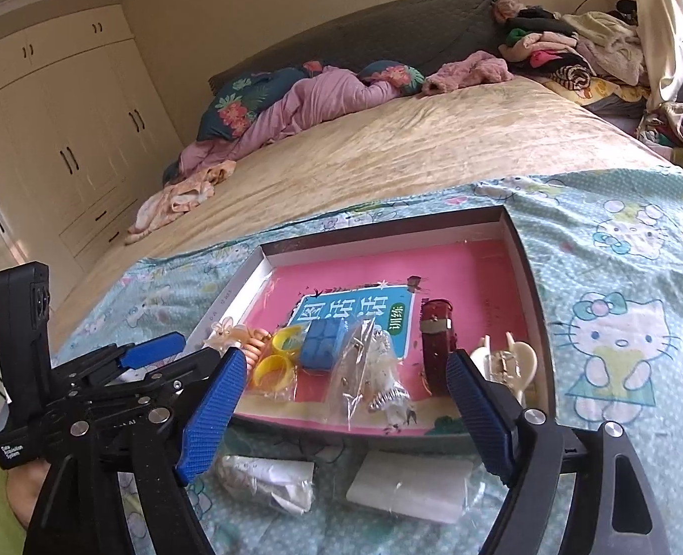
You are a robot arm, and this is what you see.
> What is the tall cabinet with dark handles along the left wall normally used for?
Storing clothes and belongings
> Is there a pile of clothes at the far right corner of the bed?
Yes, clothes are piled up there.
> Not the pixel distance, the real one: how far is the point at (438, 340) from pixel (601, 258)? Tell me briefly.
Looks like 20.1cm.
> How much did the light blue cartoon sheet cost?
Can't tell from the photo
